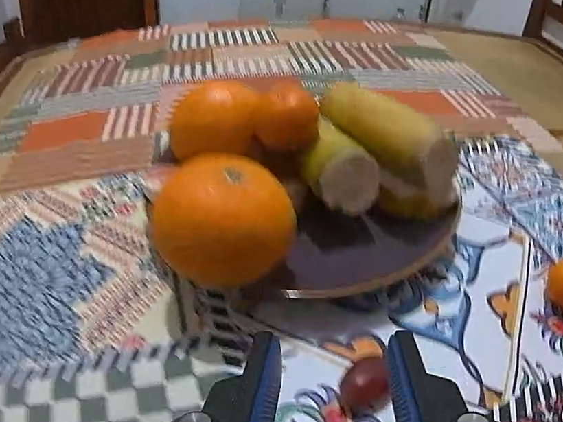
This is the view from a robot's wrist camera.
**Any idea how wide the big orange located at <223, 214> is? Use a full sentence.**
For the big orange located at <223, 214>, the width is 2.3 inches.

**Give me the range from the camera to the big orange located at <223, 214>. Use a full sentence.**
The big orange located at <223, 214> has a depth from the camera of 6.4 inches.

**The dark plate located at <341, 254> is how far from the camera? Use a full sentence.**
The dark plate located at <341, 254> appears at a camera distance of 9.1 inches.

